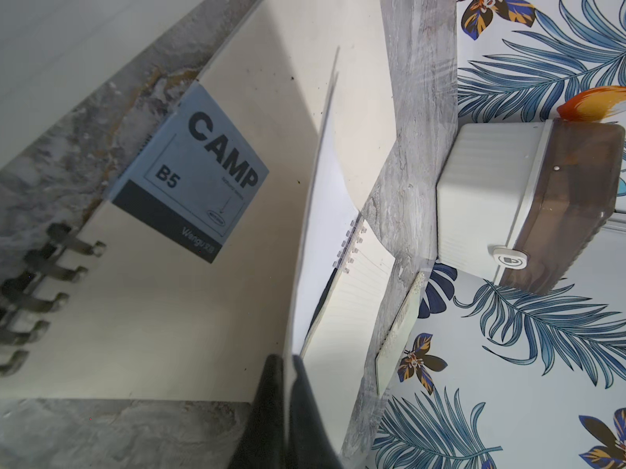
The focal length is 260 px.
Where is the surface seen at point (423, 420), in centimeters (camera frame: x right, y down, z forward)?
(26.3, 42.1, 69.0)

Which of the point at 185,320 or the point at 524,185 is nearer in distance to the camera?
the point at 185,320

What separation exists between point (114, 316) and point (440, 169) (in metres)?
0.541

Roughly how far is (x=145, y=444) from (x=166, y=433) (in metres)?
0.011

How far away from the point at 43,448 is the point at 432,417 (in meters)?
0.781

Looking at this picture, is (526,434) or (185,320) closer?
(185,320)

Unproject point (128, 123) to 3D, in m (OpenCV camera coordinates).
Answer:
(-0.067, -0.038, 0.087)

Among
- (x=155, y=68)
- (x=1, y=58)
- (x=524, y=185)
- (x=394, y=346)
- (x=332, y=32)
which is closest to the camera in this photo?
(x=1, y=58)

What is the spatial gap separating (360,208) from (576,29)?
1.355 ft

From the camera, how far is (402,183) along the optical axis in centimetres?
36.0

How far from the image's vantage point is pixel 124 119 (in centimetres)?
8.6

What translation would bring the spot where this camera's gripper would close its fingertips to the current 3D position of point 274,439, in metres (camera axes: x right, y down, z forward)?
(0.001, -0.003, -0.037)

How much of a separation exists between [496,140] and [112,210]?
60.0 cm

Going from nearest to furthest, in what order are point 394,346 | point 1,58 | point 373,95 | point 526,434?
point 1,58, point 373,95, point 394,346, point 526,434

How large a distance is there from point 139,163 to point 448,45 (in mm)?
429

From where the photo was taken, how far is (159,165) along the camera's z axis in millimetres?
99

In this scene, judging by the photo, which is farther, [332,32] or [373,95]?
[373,95]

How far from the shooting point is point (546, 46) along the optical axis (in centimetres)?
41.8

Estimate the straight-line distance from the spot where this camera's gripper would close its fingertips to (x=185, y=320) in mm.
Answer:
65

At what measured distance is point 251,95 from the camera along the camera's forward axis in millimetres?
126

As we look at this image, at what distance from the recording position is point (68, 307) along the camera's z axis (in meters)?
0.087

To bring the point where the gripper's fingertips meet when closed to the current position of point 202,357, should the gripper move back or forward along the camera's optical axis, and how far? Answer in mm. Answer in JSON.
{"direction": "forward", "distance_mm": 49}

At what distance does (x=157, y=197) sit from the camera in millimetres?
102

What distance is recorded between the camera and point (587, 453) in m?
0.572

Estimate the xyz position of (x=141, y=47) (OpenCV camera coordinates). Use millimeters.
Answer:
(-61, -62, 84)

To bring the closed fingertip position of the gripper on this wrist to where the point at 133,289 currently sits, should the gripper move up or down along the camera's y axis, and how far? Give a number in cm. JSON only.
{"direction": "up", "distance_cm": 2.4}

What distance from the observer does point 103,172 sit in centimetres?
8.5
